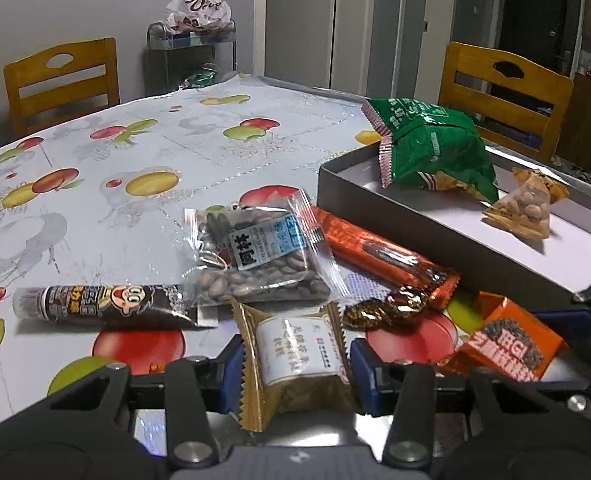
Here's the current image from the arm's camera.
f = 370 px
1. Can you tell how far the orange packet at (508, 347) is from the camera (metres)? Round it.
0.13 metres, roughly.
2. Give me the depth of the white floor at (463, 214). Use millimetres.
301 millimetres from the camera.
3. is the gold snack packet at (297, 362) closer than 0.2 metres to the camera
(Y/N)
Y
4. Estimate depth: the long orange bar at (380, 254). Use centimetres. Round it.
23 centimetres.
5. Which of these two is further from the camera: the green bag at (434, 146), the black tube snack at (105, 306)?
I'd go with the green bag.
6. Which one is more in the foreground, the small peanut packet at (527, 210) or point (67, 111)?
The small peanut packet at (527, 210) is the nearer one.
